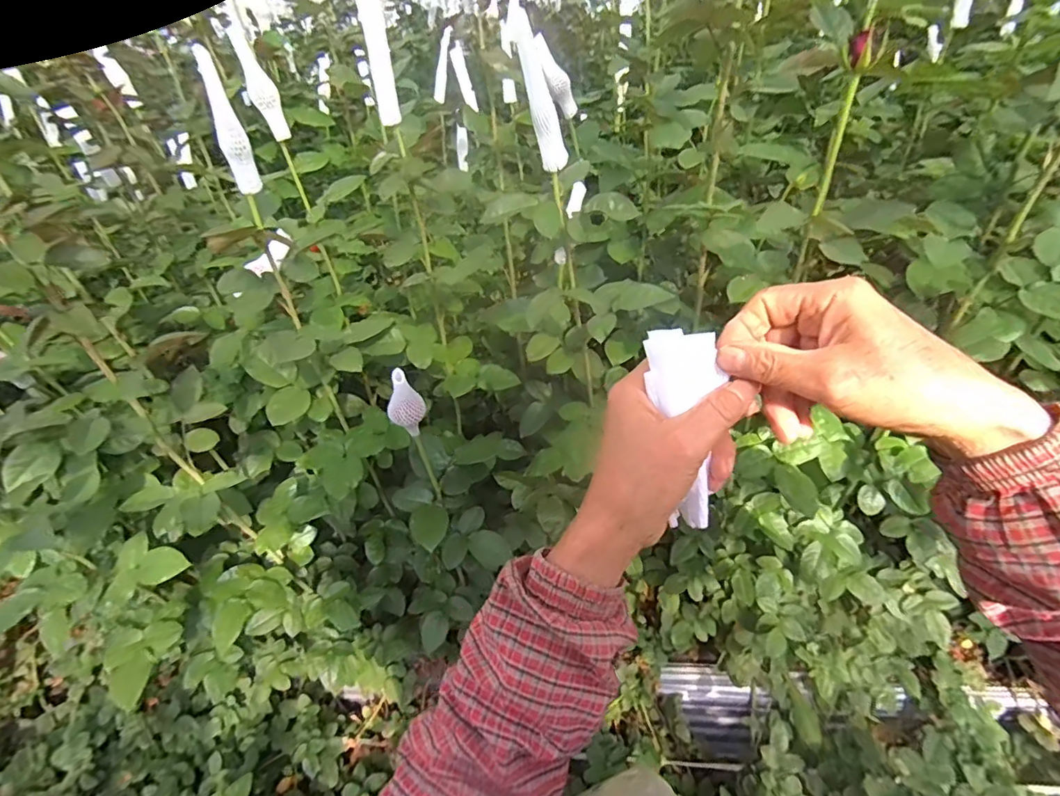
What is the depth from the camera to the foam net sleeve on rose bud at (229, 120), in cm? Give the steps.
Edges: (198, 43), (250, 195)
Physical size parallel to the image plane: about 11.9 cm
Apparent size = sqrt((250 - 198)^2 + (195 - 43)^2) = 161 px
Focal length: about 520 px
Depth = focal length * physical size / apparent size = 520 * 11.9 / 161 = 38.4 cm
